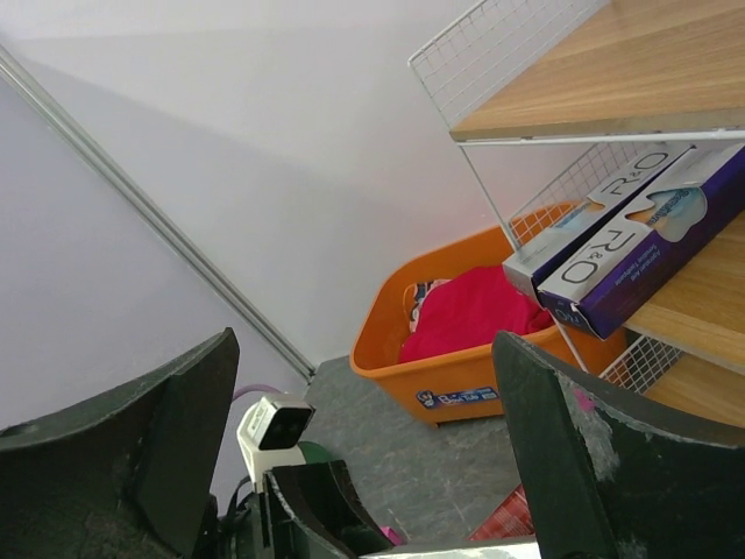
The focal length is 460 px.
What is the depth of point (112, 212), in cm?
91.8
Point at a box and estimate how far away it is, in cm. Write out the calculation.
Position in the image: (598, 288)
Edges: (626, 205), (682, 266)
Size in the image = √((682 − 626)² + (266 − 205)²) = 83 px
Physical size ≈ 6.4 cm
Depth = focal length × physical size ÷ size in the image = 460 × 6.4 ÷ 83 = 35.5 cm
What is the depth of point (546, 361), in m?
0.112
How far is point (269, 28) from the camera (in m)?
0.654
